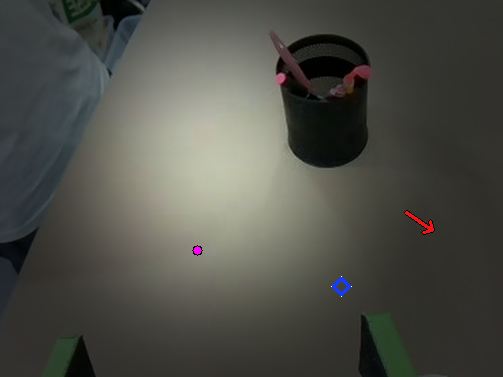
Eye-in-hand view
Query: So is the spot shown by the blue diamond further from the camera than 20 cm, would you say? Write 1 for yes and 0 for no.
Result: 1
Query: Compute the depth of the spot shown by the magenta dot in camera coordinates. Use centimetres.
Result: 46.5 cm
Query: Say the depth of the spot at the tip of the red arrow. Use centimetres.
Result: 43.5 cm
